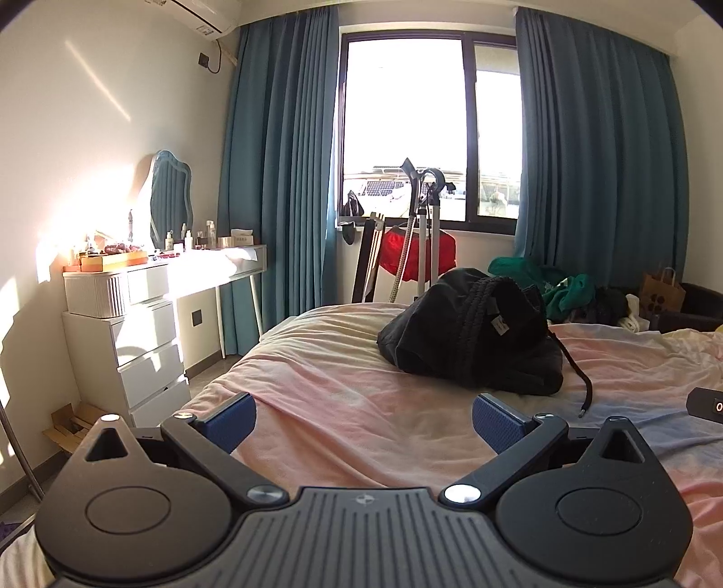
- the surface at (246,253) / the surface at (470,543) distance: 204 centimeters.
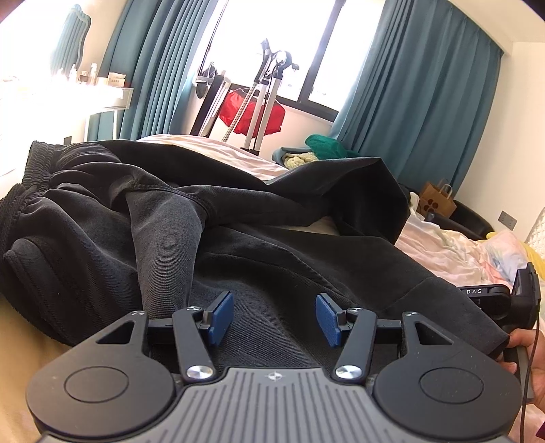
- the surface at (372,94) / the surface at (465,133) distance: 101 centimeters.
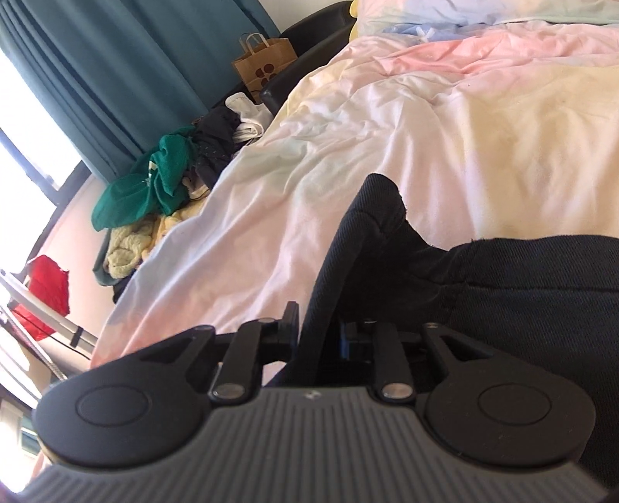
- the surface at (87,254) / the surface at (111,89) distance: 86 centimeters.
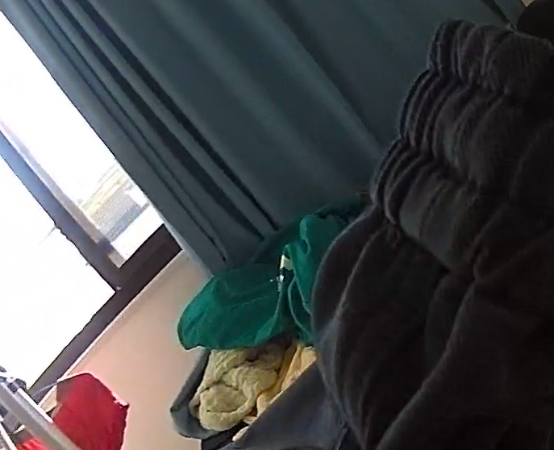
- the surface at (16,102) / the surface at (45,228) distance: 45 centimeters.
